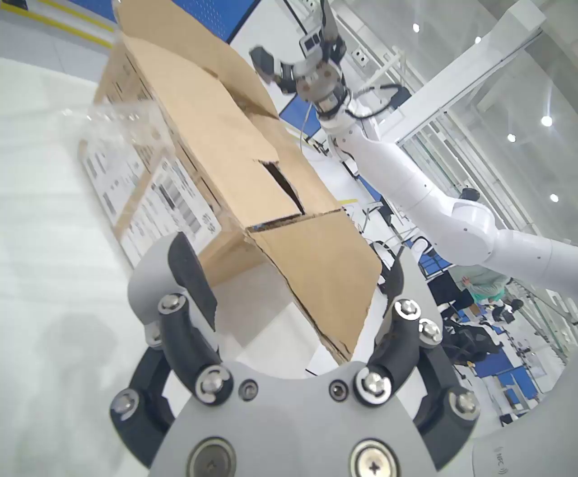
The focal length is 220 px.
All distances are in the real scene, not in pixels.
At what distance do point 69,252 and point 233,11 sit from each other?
8.570 feet

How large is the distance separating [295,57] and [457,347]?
155.23 inches

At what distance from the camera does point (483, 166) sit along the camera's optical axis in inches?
276.32

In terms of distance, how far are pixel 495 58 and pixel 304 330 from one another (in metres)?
7.721

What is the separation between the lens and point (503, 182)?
679.7 centimetres

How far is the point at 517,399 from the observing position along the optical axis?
15.046 ft

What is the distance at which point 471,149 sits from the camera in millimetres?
7043

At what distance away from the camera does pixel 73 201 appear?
228 millimetres

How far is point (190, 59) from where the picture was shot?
263mm

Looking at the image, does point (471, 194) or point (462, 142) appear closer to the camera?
point (471, 194)

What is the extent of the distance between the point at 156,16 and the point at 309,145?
495.8cm

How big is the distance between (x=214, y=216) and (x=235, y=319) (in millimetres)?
191

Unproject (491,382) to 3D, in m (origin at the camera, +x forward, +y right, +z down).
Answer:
(4.896, 4.899, 3.587)

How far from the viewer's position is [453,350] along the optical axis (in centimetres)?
228.0

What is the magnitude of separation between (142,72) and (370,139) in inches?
14.26

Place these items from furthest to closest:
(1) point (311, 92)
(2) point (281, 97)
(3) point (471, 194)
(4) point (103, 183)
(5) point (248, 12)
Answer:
(2) point (281, 97)
(3) point (471, 194)
(5) point (248, 12)
(1) point (311, 92)
(4) point (103, 183)

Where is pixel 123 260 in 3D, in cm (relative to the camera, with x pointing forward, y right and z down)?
(23.6, -19.3, 2.5)

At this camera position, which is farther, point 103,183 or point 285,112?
point 285,112

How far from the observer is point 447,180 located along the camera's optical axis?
7.895m

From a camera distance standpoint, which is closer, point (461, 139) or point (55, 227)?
point (55, 227)

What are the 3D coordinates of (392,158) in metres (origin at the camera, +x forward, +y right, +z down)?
(0.412, 0.188, -0.154)

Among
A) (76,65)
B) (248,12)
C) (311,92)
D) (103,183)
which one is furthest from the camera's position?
(248,12)

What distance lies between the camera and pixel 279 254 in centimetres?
18.0
